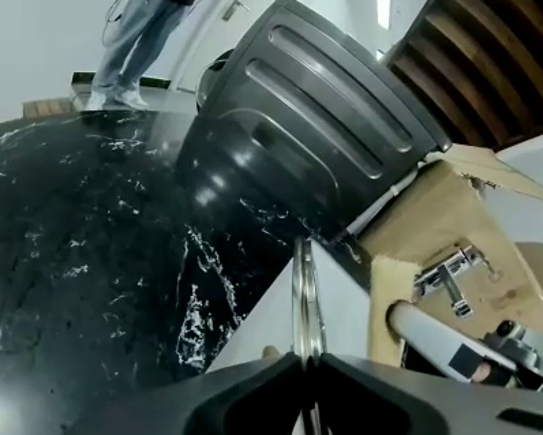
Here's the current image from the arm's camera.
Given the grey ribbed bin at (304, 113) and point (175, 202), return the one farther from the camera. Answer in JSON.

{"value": "grey ribbed bin at (304, 113)"}

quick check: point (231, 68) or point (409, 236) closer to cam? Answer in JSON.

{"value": "point (409, 236)"}

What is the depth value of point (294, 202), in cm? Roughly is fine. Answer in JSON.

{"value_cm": 33}

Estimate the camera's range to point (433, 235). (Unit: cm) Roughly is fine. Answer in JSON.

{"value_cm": 32}

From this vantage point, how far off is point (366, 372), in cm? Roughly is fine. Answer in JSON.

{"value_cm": 5}

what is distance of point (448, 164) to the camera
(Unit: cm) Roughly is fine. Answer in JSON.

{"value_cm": 37}

